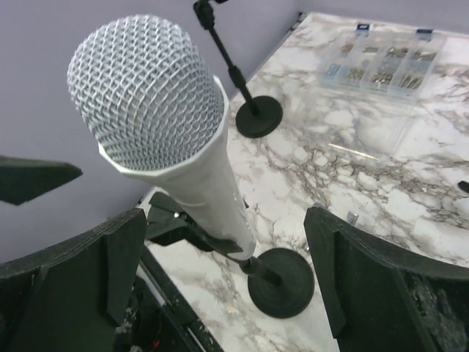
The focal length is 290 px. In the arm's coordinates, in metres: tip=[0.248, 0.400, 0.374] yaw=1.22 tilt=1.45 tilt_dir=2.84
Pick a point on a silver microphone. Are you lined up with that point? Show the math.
Silver microphone: at (147, 95)
Going straight down, the gripper lands at: (224, 215)
Offset right in the picture ≈ 0.017 m, ignoring height (the point only appears left of the landing spot because of the viewpoint)
Offset up in the picture ≈ -0.003 m
Picture right, in the arm's axes = (cos(yaw), sin(yaw)) = (cos(1.22), sin(1.22)) = (0.344, 0.939)
Picture up, in the arm's axes = (-sin(yaw), cos(yaw)) = (-0.939, 0.344)
Move = offset right × picture right + offset up × picture up = 0.017 × (0.344, 0.939) + (-0.003) × (-0.939, 0.344) = (0.009, 0.015) m
Goal = tip + move = (0.248, 0.400) + (0.009, 0.015) = (0.257, 0.415) m
Distance to move = √(0.009² + 0.015²) = 0.017 m
Lined up (within 0.02 m)? 0.017 < 0.02, so yes
